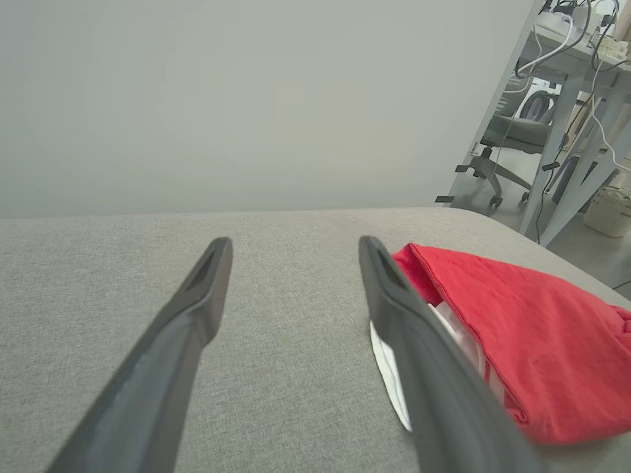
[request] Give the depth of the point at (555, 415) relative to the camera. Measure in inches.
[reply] Approximately 8.7 in.
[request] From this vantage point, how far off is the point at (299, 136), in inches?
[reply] Approximately 25.6 in.
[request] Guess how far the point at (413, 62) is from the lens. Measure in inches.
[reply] Approximately 26.0 in.
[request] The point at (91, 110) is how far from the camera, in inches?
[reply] Approximately 18.7 in.
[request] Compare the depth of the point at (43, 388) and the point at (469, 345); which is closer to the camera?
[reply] The point at (43, 388).
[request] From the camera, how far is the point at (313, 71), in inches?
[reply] Approximately 23.2 in.
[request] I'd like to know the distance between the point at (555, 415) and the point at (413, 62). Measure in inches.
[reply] Approximately 25.5 in.
